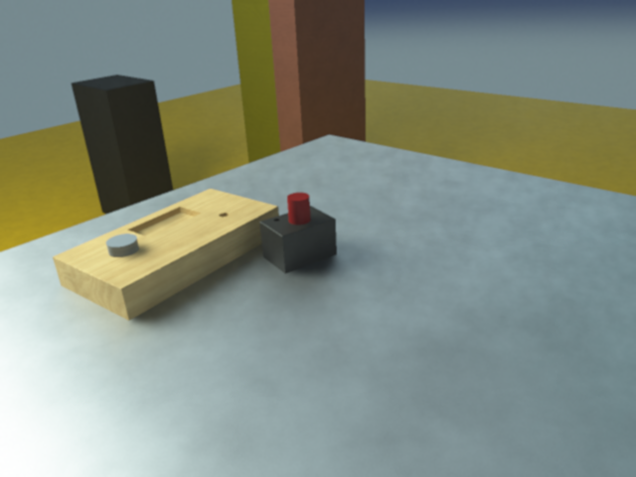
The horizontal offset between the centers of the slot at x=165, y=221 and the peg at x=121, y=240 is 73 millimetres.
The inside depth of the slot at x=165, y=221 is 8 millimetres.
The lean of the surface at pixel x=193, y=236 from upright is 90 deg.
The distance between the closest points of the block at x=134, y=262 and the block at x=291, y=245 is 24 millimetres.
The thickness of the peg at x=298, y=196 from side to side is 23 millimetres.
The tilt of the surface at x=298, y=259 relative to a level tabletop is 90 deg.
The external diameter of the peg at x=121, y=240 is 30 millimetres.
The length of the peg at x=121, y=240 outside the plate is 12 millimetres.
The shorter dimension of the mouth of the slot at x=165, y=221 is 38 millimetres.
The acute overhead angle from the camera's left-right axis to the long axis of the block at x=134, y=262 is 53 deg.
